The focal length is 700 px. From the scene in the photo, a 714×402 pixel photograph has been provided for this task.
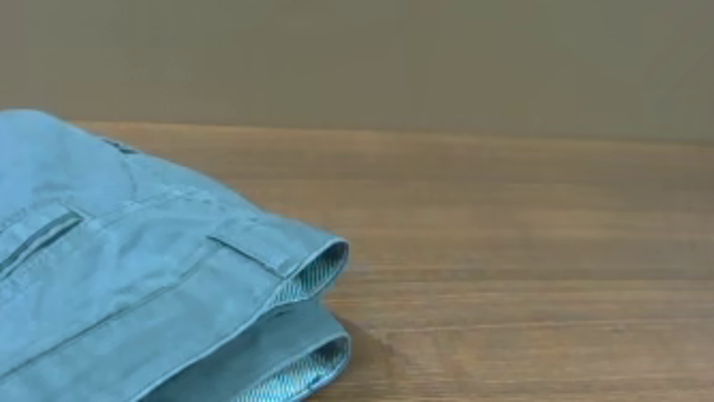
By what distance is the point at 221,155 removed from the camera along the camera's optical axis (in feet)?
1.88

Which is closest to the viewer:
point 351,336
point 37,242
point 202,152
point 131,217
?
point 37,242

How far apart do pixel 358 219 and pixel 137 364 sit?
0.25 m

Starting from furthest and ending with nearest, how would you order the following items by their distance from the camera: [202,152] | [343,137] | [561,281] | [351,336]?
[343,137]
[202,152]
[561,281]
[351,336]

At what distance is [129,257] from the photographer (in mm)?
314

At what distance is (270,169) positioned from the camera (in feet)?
1.82

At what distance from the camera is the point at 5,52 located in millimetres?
573

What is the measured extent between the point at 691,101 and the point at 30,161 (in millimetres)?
571

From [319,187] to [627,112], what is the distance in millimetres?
315

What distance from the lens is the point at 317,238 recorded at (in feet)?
1.10

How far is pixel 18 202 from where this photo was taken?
0.33m

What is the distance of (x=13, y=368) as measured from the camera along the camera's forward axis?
256 mm

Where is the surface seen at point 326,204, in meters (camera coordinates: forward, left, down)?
(0.516, 0.023, 0.003)

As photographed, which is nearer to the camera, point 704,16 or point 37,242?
point 37,242

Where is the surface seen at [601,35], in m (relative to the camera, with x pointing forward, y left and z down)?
(0.610, -0.215, -0.145)

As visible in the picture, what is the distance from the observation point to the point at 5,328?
0.28m

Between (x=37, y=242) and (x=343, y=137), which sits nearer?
(x=37, y=242)

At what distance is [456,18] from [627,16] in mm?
152

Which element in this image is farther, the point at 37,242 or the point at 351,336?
the point at 351,336

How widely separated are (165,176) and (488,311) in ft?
0.67

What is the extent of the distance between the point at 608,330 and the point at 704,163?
30.9 cm

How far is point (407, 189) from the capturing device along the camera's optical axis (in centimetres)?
54.6

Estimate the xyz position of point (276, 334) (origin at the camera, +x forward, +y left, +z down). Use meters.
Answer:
(0.316, 0.036, 0.061)
